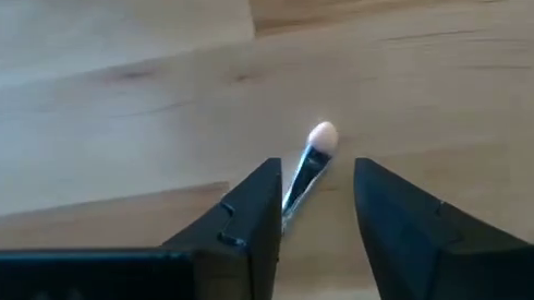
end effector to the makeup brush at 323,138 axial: 0.9 cm
